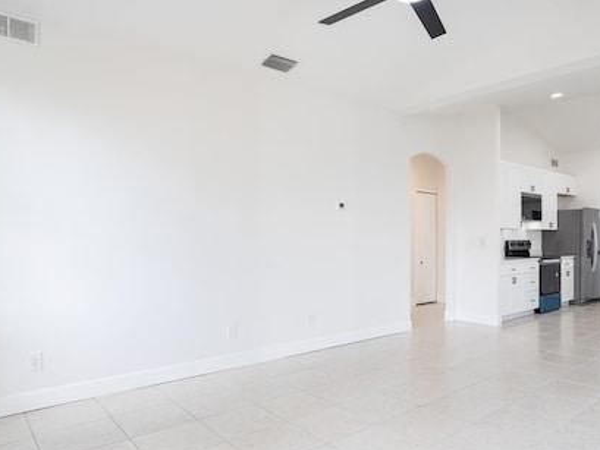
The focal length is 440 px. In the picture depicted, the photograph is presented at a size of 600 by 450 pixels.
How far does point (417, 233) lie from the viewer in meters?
7.78

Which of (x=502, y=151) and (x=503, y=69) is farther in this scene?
(x=502, y=151)

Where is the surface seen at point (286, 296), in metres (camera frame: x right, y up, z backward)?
(-0.12, -0.76, -4.64)

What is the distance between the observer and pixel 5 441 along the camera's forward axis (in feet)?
9.68

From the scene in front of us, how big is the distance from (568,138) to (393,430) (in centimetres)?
704

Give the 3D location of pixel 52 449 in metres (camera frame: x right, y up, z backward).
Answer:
(-1.46, -1.35, -2.81)

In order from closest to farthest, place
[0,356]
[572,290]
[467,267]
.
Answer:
[0,356]
[467,267]
[572,290]

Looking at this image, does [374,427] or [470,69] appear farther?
[470,69]

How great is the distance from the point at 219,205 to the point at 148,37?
58.8 inches

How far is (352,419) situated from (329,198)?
8.56 feet

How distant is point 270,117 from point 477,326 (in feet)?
12.7

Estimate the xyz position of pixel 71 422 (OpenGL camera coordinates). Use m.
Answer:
(-1.54, -1.36, -3.18)

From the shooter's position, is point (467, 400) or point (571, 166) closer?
point (467, 400)

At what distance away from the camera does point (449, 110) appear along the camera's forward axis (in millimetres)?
5688

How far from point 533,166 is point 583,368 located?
14.9ft

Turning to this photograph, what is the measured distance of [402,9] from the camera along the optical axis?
3819mm

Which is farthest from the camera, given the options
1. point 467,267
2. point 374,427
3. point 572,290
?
point 572,290

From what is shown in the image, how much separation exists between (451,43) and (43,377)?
464 centimetres

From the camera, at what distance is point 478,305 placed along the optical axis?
19.4 feet

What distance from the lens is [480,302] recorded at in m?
5.90

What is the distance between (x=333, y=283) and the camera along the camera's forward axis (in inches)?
197

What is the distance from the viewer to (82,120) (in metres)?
3.66

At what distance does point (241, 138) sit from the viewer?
4.39 m
